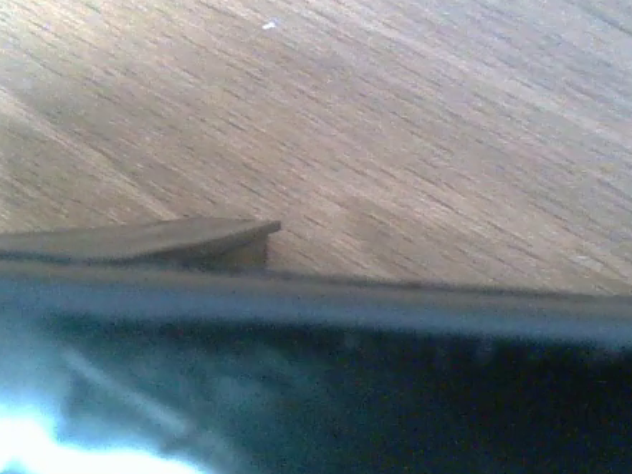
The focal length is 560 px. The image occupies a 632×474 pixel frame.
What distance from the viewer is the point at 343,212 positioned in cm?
9.8

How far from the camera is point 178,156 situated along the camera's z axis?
0.098 m

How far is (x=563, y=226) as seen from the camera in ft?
0.316

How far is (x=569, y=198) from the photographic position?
3.78 inches

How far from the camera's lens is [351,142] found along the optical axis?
0.097 m

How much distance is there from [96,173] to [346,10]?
0.171 ft

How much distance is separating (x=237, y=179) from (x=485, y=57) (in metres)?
0.046

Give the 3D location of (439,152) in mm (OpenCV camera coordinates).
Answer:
(21, -14, 96)

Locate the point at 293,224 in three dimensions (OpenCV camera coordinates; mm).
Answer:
(-4, -2, 98)

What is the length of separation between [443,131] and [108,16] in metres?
0.062

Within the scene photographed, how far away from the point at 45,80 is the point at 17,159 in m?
0.015

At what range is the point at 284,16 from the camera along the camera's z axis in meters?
0.096

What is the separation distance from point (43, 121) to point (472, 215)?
78 mm

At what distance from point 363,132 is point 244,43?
26 mm

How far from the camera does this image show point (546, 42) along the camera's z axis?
0.095m

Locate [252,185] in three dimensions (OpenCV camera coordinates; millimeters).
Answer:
(-11, -9, 98)

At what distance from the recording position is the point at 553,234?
3.80 inches

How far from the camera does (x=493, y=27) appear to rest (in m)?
0.095
